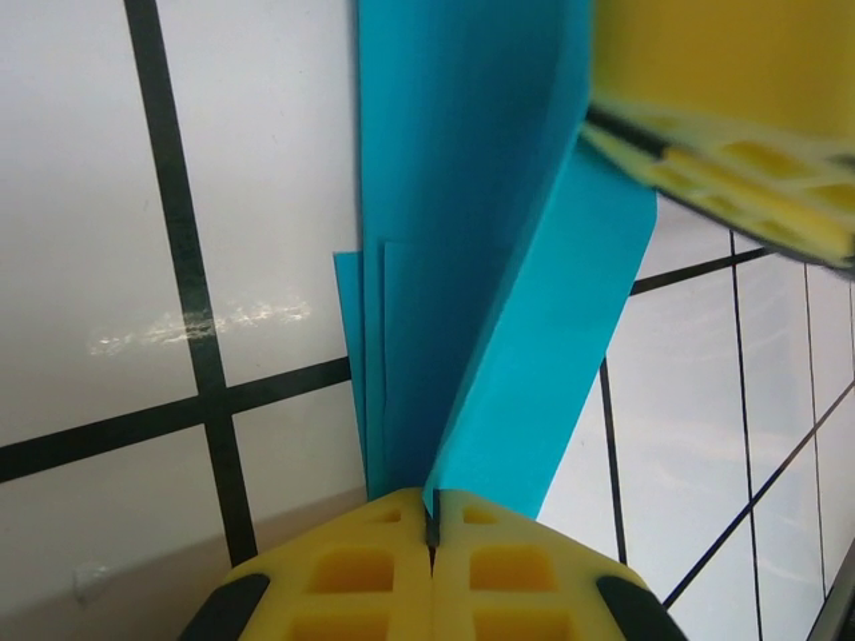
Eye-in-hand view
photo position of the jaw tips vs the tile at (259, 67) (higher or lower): lower
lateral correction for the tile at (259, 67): left
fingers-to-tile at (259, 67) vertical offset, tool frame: up: 0.072 metres
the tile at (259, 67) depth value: 0.078 metres
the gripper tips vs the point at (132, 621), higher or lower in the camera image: higher
